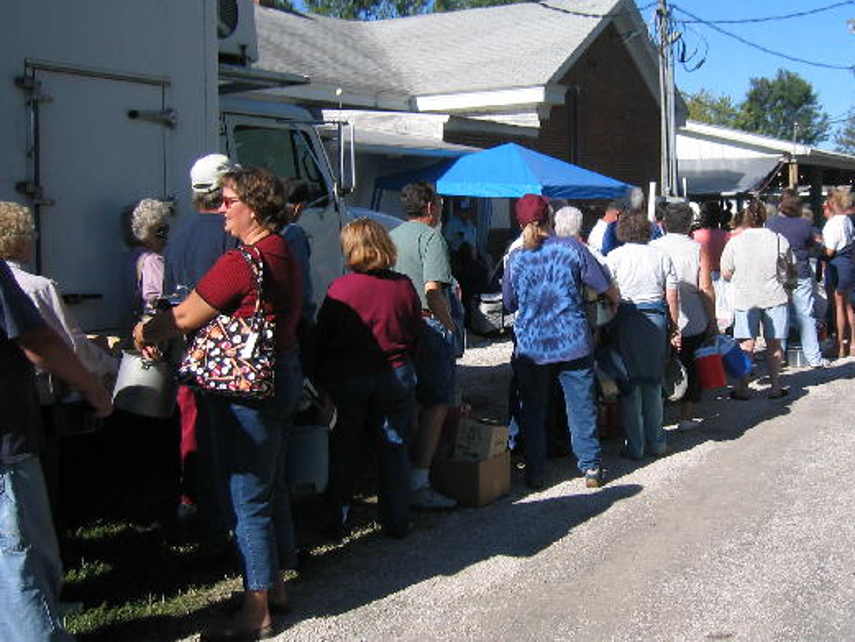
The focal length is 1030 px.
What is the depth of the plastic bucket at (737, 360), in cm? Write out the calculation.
Endpoints: (734, 341), (733, 378)
Real size ≈ 33.9 cm
Apparent size = √((734 − 733)² + (378 − 341)²) = 37 px
Depth = focal length × real size / apparent size = 1030 × 33.9 / 37 = 943.7 cm
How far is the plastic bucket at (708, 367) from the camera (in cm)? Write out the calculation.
Endpoints: (705, 345), (714, 390)
Real size ≈ 37.8 cm
Apparent size = √((714 − 705)² + (390 − 345)²) = 46 px
Depth = focal length × real size / apparent size = 1030 × 37.8 / 46 = 846.4 cm
